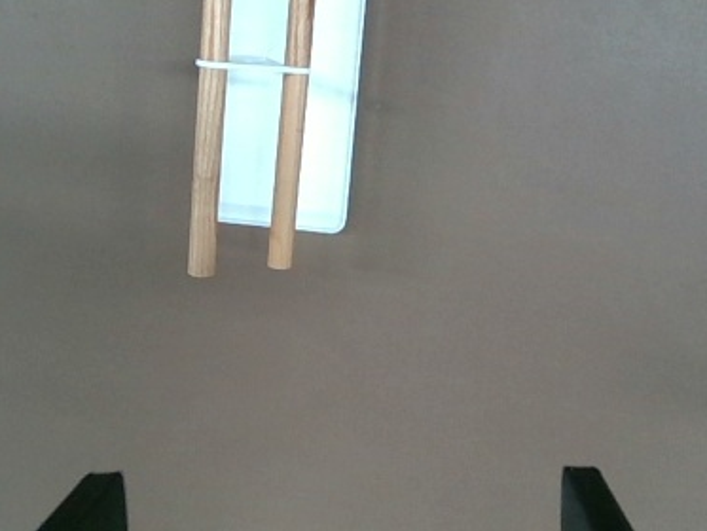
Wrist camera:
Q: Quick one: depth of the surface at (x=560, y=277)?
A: 54.2 cm
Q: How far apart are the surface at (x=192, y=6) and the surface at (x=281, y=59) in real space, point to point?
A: 7.2 cm
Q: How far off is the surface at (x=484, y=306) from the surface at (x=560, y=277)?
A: 6.0 cm
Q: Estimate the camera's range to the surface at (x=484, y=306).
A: 55.1 cm
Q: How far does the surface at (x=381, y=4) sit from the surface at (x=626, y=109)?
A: 18.8 cm
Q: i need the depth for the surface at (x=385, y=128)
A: 52.0 cm
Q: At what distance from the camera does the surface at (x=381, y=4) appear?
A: 49.7 cm
